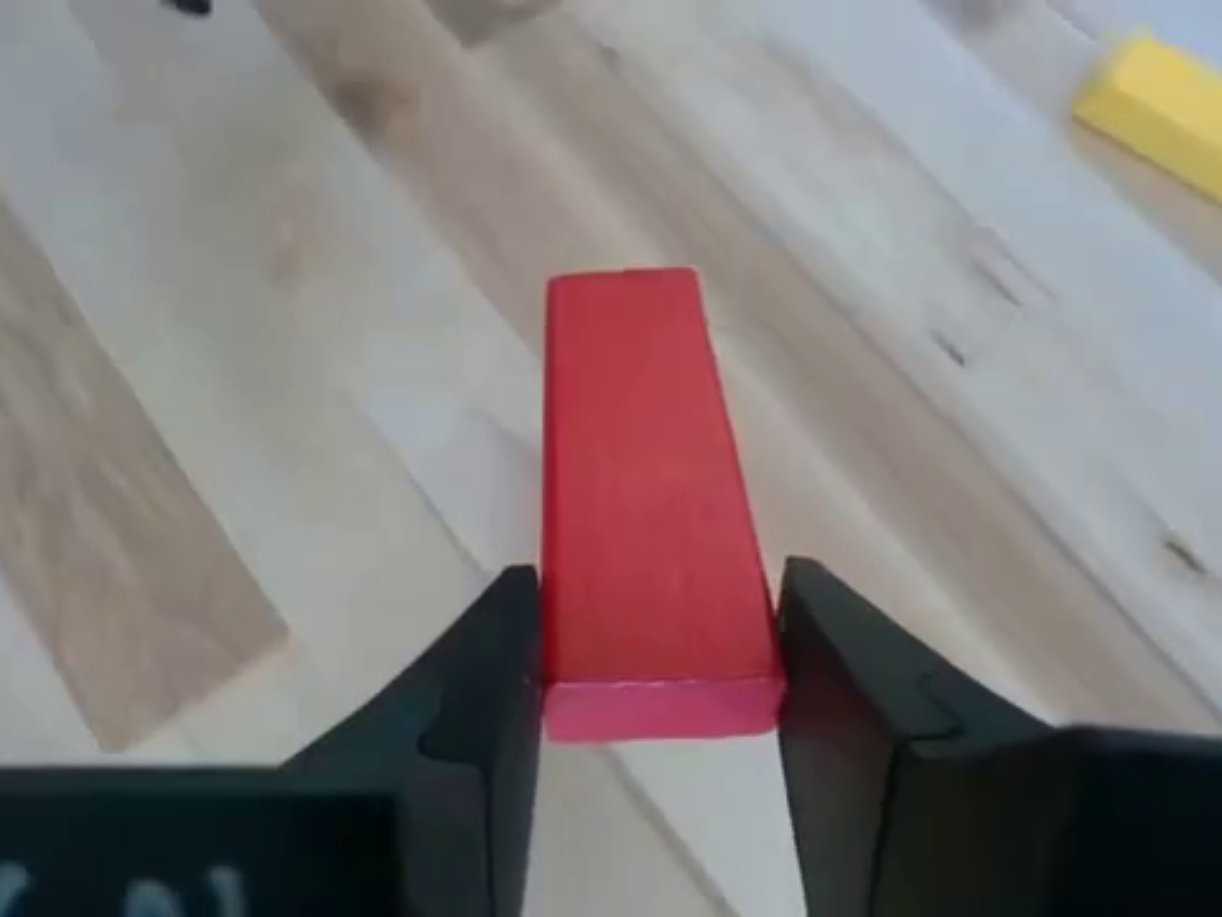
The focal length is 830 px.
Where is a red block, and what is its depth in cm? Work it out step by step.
Position in the image: (658, 612)
Opposite edges: (546, 507), (747, 503)
Apparent span = √((747 - 546)² + (507 - 503)²) = 201 px
True span ≈ 2.6 cm
Distance from the camera = focal length · true span / apparent span = 830 · 2.6 / 201 = 10.7 cm
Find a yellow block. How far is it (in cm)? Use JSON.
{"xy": [1162, 103], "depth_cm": 24.9}
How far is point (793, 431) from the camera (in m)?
0.222
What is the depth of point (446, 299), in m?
0.224
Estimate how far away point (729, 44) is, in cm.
26.3
